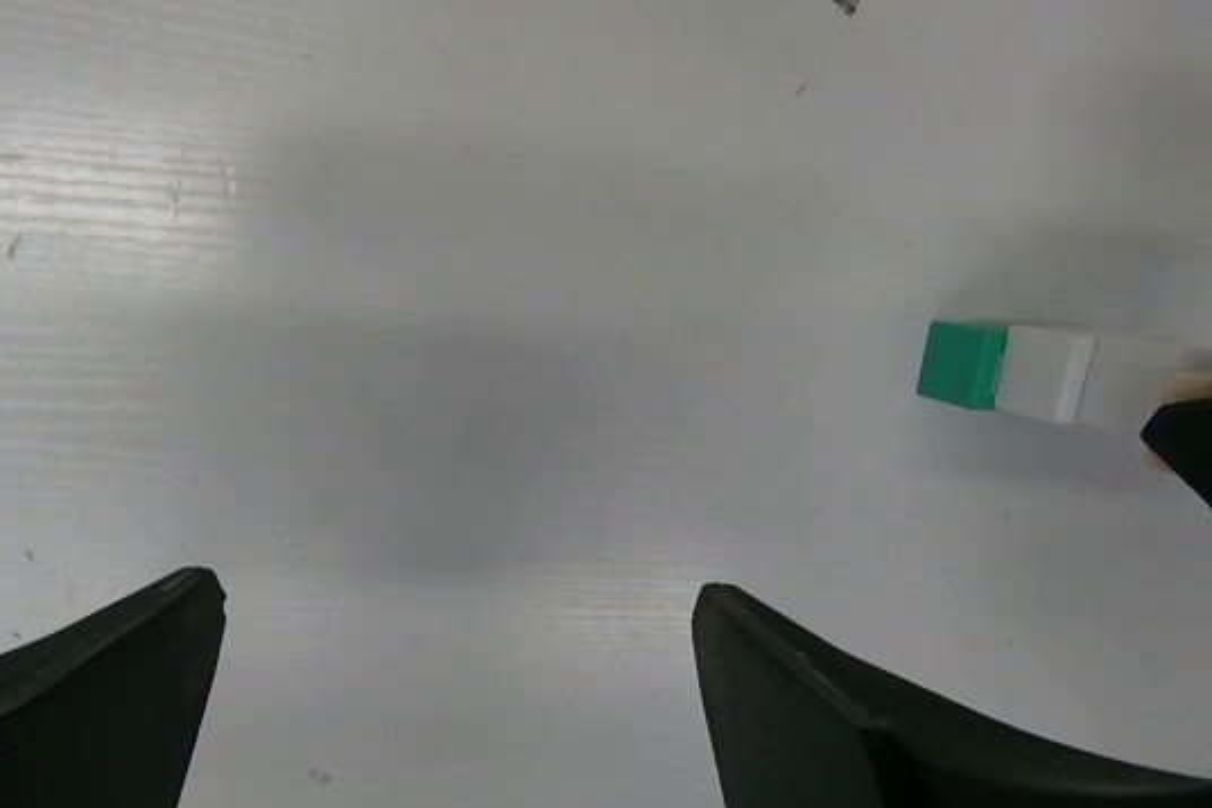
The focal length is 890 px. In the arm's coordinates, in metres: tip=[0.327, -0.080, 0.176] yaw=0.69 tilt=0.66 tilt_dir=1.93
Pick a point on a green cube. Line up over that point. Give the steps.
Green cube: pixel (964, 358)
Where the gripper would land: (355, 425)
Gap right in the image ≈ 0.224 m
Gap up in the image ≈ 0.021 m
Image right, in the arm's axes = (cos(yaw), sin(yaw)) = (cos(0.69), sin(0.69)) = (0.771, 0.637)
Image up, in the arm's axes = (-sin(yaw), cos(yaw)) = (-0.637, 0.771)
Move = gap right × image right + gap up × image up = 0.224 × (0.771, 0.637) + 0.021 × (-0.637, 0.771) = (0.159, 0.159) m
Target = tip + move = (0.327, -0.080) + (0.159, 0.159) = (0.486, 0.079) m
Distance to move = √(0.159² + 0.159²) = 0.225 m
Lined up before moving (within 0.02 m)? 0.225 ≥ 0.02, so no
